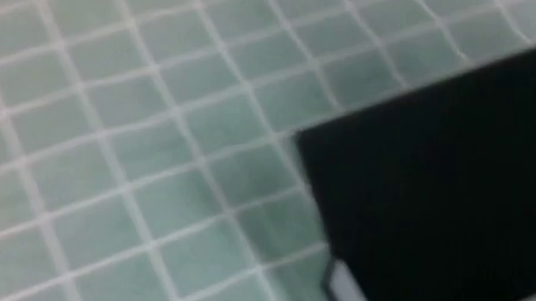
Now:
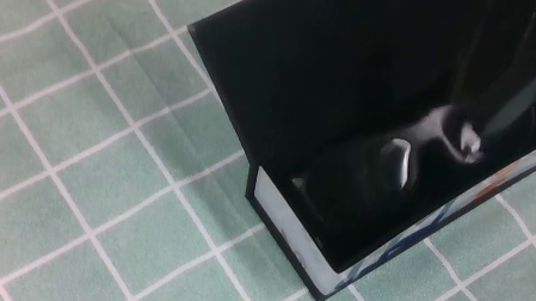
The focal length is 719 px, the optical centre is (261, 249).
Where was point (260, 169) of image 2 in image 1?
[338, 261]
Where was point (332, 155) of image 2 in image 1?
[403, 254]
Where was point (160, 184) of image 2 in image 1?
[245, 265]
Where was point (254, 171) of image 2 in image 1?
[331, 263]
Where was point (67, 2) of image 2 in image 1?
[180, 103]
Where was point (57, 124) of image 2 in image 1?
[159, 206]
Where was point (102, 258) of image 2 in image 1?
out of view
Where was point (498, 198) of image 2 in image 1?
out of view
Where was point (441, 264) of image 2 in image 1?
out of view
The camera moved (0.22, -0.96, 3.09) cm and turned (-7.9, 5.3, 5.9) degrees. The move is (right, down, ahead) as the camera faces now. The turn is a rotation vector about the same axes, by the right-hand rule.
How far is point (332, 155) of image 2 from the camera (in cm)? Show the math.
Same point in image 1: (403, 254)
Lens distortion: small
Without the rotation = (403, 254) rotated by (7.9, -5.3, -5.9) degrees = (331, 144)
Disparity in y = 144 - 155 = -11 px
Pixels from centre = 144 - 249 = -105 px
Depth = (focal length × move down - pixels from centre × move ahead) / disparity = (719 × (-0.96) - (-105) × 3.09) / (-11) = (-690.24 - (-324.45)) / (-11) = -365.79 / (-11) = 33.3 cm
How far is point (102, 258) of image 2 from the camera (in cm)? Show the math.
Same point in image 1: out of view, so can't triangulate
Depth by eye ≈ 34.4 cm
